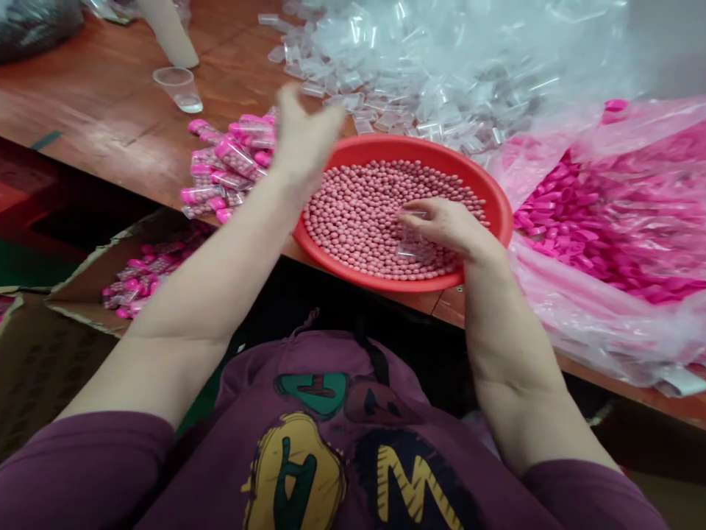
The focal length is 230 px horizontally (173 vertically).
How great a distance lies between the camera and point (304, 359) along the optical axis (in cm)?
34.7

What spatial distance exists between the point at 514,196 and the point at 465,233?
248 millimetres

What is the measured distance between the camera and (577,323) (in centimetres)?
37.6

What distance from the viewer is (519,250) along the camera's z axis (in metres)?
0.435

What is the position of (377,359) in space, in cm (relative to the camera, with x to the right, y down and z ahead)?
(3.6, 19.0, 36.3)

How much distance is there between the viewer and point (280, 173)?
18.9 cm

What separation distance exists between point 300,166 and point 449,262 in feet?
0.883

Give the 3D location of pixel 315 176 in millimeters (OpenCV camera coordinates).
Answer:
(-36, -111, 215)

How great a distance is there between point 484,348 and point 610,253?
43.1cm

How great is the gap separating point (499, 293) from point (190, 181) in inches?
21.80

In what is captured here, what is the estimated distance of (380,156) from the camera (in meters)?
0.399

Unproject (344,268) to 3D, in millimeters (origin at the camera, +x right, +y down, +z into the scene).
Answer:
(-12, 6, 302)

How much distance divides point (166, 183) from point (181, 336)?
0.418m

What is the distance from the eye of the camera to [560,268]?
426 mm

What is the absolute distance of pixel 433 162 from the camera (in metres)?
0.398

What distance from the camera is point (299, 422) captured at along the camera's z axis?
19.1 cm

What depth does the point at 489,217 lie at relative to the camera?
37.1 centimetres
